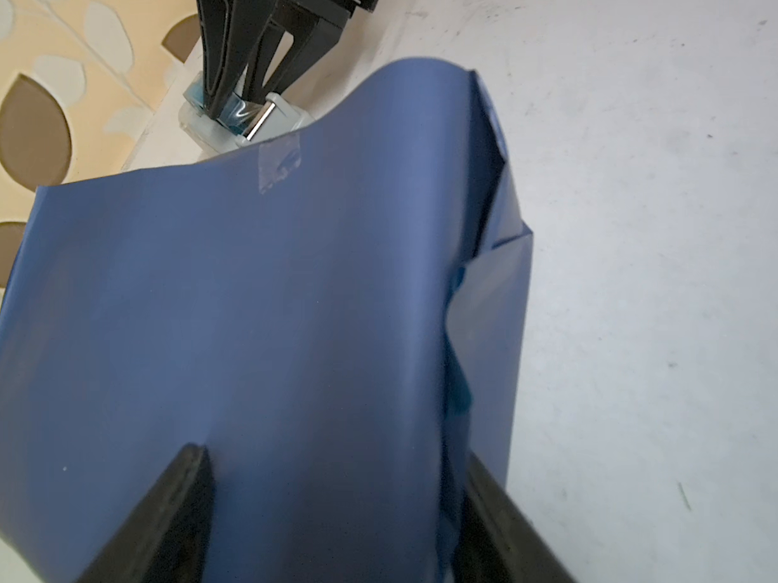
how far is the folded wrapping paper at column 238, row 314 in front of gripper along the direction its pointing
Around 3.3 centimetres to go.

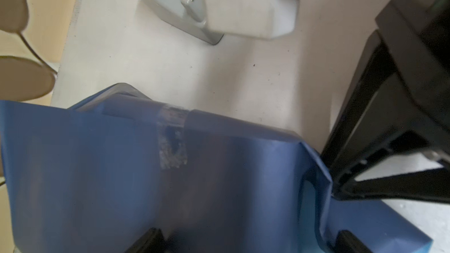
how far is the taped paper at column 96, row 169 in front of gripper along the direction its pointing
Around 3.2 centimetres to go.

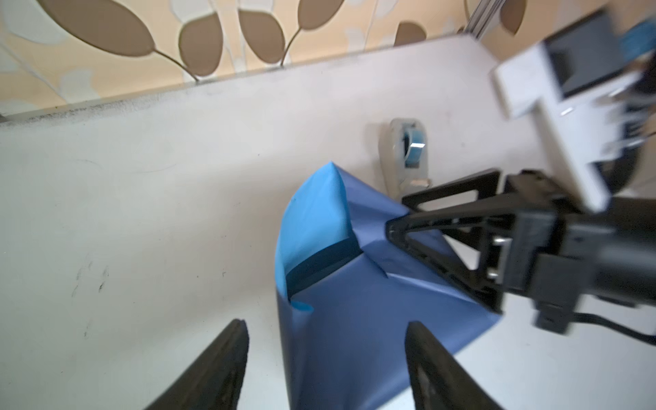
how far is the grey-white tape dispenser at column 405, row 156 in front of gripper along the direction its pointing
Around 25.6 centimetres to go.

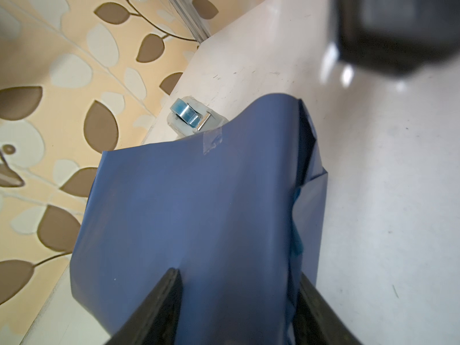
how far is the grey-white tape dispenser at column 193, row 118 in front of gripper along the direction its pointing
Around 21.5 centimetres to go.

